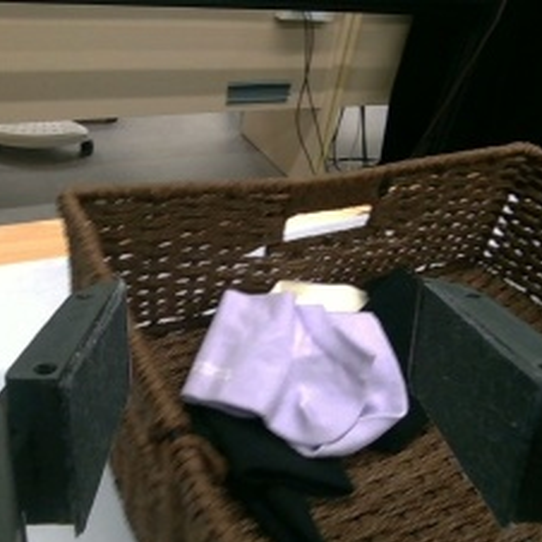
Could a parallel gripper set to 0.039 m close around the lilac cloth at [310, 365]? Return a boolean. False
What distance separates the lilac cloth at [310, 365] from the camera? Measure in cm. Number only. 31.5
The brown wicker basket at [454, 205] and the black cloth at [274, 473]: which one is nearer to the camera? black cloth
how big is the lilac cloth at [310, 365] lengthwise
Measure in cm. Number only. 12.7
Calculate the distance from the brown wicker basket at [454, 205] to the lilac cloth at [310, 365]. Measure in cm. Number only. 21.3
